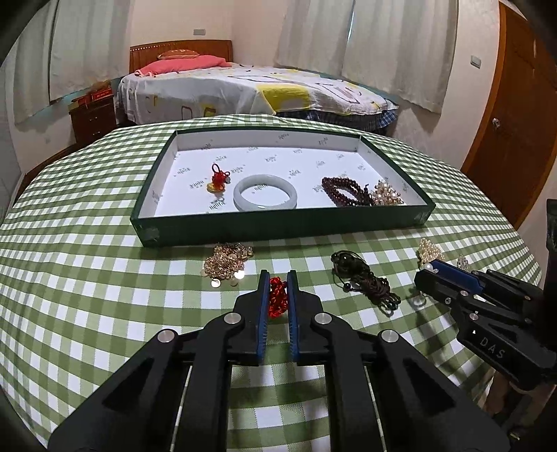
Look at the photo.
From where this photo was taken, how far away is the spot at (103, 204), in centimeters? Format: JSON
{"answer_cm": 19.8}
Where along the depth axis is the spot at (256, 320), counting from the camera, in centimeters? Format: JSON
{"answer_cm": 7.5}
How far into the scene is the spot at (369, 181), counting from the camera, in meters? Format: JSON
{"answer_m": 0.300}
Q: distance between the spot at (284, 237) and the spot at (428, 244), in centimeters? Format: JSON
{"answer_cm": 15.6}
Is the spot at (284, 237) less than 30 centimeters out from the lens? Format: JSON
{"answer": true}
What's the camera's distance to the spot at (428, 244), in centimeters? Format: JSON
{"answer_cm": 19.0}
